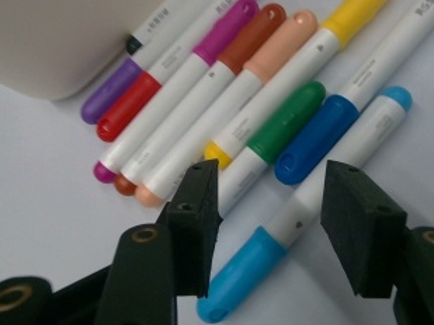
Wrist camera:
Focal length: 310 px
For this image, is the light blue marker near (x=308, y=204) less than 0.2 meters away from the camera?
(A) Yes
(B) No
A
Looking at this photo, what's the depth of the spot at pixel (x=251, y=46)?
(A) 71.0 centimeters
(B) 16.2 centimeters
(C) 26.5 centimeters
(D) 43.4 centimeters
B
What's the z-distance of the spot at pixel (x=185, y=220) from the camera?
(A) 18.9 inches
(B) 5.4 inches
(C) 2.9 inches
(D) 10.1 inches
C
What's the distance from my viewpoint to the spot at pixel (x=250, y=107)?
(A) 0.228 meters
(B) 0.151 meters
B
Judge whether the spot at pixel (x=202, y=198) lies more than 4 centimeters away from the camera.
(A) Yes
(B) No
A
